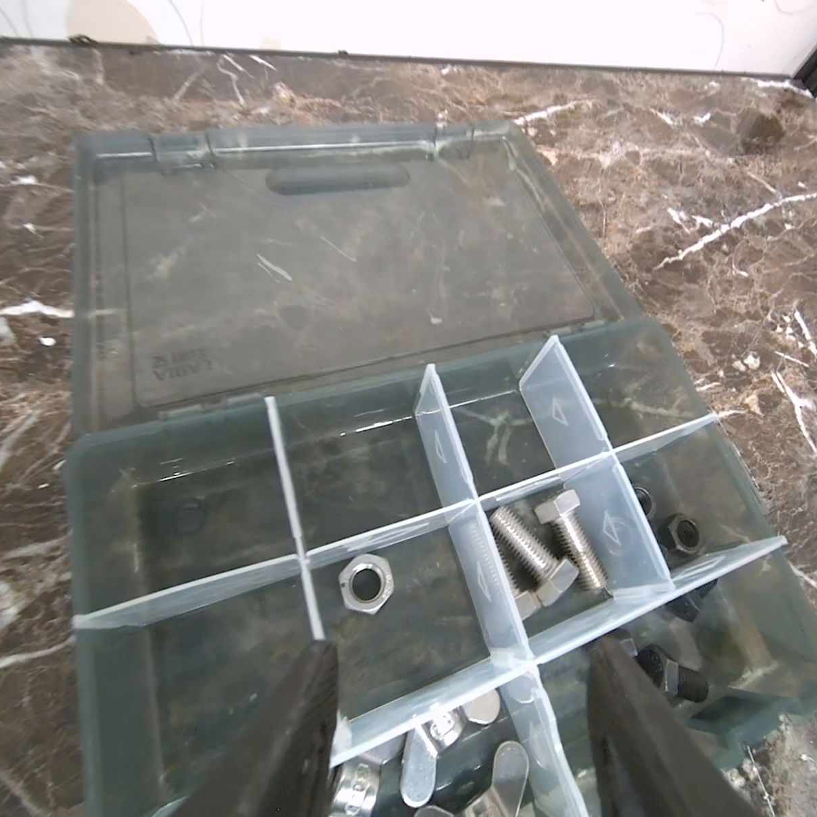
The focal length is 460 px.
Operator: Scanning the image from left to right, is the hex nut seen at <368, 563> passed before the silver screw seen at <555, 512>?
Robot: Yes.
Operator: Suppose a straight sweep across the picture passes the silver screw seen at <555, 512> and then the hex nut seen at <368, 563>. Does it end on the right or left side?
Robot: Left.
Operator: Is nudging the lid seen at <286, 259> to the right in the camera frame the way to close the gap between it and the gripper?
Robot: Yes.
